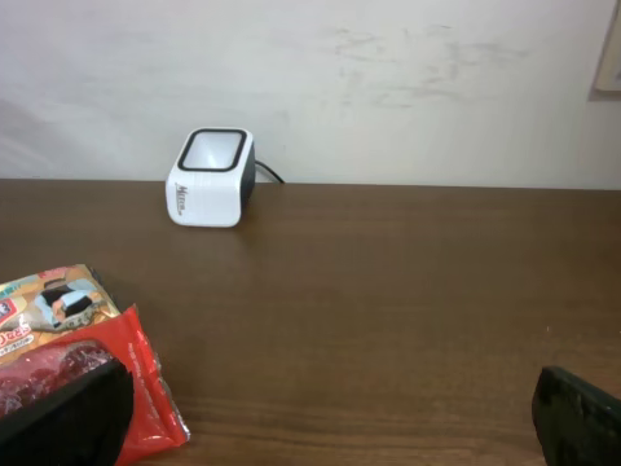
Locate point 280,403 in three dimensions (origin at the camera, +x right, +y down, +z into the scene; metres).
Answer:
(-0.021, 0.118, 0.293)

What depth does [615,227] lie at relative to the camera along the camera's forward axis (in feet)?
1.640

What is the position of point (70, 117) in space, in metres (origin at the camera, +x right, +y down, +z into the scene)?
(-0.346, -0.168, 0.620)

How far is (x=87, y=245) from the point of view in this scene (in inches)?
19.16

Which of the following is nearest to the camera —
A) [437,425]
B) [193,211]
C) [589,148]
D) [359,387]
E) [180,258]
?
[437,425]

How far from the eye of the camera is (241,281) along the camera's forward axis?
1.375 ft

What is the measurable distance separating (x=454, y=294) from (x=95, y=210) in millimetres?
465

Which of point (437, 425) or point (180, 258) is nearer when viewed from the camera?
point (437, 425)

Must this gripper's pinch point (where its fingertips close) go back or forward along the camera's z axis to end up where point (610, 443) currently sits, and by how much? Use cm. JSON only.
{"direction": "back", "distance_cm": 2.7}

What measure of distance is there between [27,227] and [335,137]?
411 mm

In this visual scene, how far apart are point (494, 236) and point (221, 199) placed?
0.325 meters

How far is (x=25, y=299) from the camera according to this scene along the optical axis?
1.121ft

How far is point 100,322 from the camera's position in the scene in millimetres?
312

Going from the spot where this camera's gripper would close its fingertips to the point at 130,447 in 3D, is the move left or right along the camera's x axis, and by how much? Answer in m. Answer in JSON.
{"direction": "left", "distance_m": 0.111}

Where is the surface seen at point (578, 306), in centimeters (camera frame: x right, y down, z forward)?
(24.8, 6.7, 37.3)

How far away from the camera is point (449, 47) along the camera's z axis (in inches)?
21.10

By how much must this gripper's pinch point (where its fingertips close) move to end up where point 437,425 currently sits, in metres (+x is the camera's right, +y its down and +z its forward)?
(0.080, 0.093, 0.178)

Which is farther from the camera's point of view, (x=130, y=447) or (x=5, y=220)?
(x=5, y=220)

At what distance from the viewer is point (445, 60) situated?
544 mm

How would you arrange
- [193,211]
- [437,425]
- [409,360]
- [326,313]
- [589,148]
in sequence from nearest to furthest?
[437,425] → [409,360] → [326,313] → [193,211] → [589,148]

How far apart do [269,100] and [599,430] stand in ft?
1.874

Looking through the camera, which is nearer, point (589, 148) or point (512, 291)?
point (512, 291)

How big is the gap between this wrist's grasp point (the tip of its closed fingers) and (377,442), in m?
0.200

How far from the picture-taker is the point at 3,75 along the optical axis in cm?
59.8

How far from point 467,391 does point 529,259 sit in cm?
21.2

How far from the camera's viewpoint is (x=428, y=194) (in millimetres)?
593

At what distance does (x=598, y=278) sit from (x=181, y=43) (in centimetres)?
56.9
